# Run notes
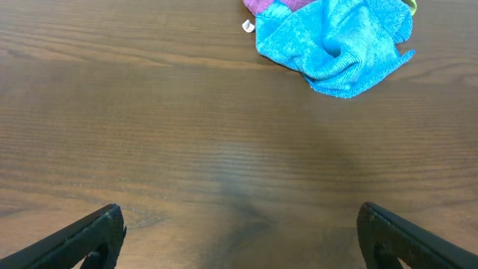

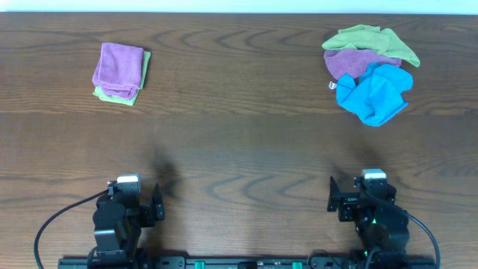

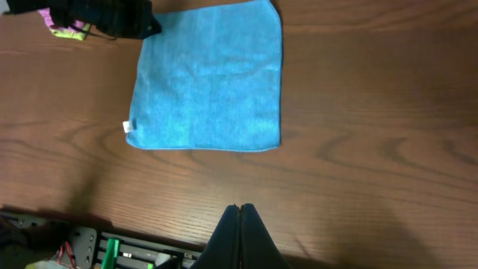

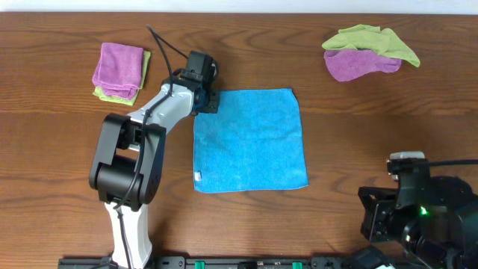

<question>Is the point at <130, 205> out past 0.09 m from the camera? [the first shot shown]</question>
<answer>yes</answer>
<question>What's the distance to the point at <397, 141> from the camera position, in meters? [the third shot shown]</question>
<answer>around 0.361 m</answer>
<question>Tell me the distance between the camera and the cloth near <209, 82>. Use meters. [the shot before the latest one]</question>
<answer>around 0.463 m</answer>
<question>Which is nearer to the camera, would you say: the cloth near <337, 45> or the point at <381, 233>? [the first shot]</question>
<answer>the point at <381, 233></answer>
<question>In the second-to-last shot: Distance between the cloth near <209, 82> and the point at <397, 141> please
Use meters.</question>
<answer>around 0.328 m</answer>
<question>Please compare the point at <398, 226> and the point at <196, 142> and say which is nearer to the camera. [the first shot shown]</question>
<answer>the point at <398, 226></answer>
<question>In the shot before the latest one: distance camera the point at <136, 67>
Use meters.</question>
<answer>around 0.522 m</answer>
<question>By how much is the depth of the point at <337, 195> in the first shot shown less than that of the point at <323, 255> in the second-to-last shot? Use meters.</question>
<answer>0.149 m</answer>
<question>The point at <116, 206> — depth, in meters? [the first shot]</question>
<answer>around 0.090 m</answer>
